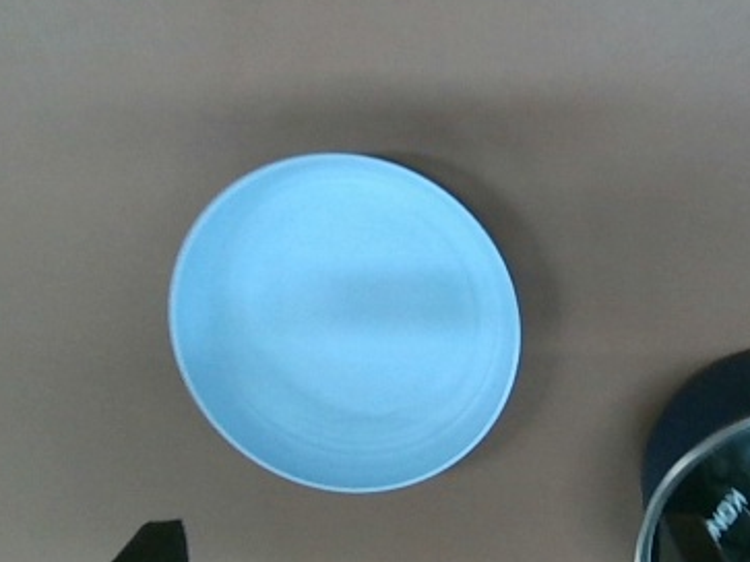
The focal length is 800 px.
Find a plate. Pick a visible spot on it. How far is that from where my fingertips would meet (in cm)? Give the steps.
Where the fingertips would meet: pixel (425, 532), depth: about 16.4 cm
Plate: pixel (346, 308), depth: about 46.6 cm
Ahead = object depth - fingertip depth = 46.6 - 16.4 = 30.2 cm
Right of the fingertips: about -6.6 cm
Down from the fingertips: about -2.0 cm
Straight-line distance = sqrt(ahead^2 + right^2 + down^2) = sqrt(30.2^2 + (-6.6)^2 + (-2.0)^2) = 31.0 cm
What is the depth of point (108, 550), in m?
0.531
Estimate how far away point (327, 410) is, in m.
0.480
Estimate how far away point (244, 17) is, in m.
0.436
